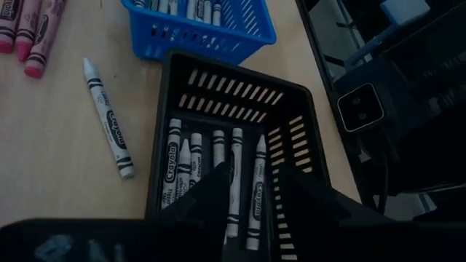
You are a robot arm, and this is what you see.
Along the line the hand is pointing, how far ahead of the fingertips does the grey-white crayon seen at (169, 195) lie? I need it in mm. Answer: It's 32 millimeters.
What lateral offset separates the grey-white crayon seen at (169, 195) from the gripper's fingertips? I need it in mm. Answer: For the grey-white crayon seen at (169, 195): 52 millimeters to the left.
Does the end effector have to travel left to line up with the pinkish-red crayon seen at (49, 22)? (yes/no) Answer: yes
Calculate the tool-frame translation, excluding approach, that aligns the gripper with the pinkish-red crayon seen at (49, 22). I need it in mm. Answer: To line the gripper up with the pinkish-red crayon seen at (49, 22) in its own frame, it should move 143 millimeters to the left and 73 millimeters up.
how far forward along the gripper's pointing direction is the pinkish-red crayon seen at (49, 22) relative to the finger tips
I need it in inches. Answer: Something like 3.4 inches.
